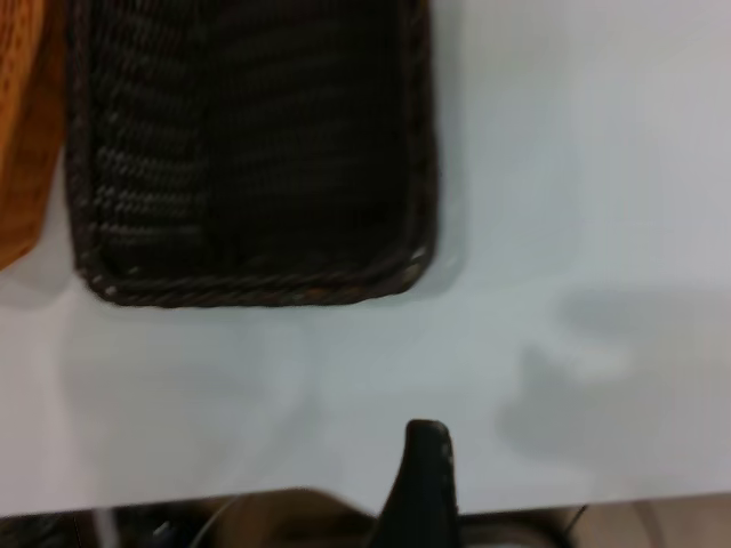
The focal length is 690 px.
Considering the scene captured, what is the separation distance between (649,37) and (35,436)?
48.5cm

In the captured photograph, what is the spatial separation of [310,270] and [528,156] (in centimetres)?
16.2

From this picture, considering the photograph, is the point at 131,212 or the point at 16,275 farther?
the point at 16,275

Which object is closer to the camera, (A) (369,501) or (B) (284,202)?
(A) (369,501)

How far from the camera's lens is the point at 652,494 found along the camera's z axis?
403 millimetres

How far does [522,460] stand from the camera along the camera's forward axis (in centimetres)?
41.9

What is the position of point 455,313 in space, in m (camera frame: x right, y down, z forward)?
(0.060, 0.021, 0.433)

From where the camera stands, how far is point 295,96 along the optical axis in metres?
0.46

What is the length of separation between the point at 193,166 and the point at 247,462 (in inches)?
7.89

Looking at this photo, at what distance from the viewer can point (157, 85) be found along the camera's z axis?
1.482 ft

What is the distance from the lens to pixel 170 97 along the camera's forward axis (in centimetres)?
45.9

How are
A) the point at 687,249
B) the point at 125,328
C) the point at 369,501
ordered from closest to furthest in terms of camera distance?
the point at 369,501, the point at 687,249, the point at 125,328

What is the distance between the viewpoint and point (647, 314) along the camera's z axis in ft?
1.34

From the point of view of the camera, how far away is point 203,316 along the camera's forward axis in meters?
0.47

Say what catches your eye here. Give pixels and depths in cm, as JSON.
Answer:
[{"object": "black basket", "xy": [252, 147], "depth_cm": 46.7}]

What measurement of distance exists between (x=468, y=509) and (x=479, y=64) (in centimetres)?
27.7

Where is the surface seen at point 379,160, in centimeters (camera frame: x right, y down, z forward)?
(1.3, -7.7, 44.6)

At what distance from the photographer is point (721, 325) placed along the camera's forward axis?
398 millimetres
